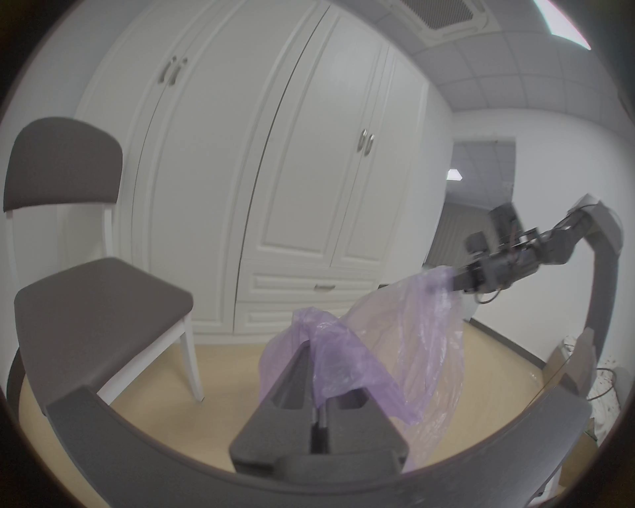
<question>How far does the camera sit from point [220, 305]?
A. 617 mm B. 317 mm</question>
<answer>A</answer>
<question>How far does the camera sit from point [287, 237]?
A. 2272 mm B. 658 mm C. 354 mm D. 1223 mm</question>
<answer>B</answer>
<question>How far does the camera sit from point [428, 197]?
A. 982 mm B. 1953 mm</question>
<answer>B</answer>
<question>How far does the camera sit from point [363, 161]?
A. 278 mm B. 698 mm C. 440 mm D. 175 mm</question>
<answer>B</answer>
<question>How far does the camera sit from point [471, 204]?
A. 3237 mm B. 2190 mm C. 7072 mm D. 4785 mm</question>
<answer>D</answer>
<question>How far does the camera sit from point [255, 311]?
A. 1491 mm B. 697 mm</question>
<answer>B</answer>
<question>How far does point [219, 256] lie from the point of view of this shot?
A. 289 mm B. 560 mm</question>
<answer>B</answer>
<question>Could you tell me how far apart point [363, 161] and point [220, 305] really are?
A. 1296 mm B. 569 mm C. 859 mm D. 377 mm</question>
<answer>C</answer>
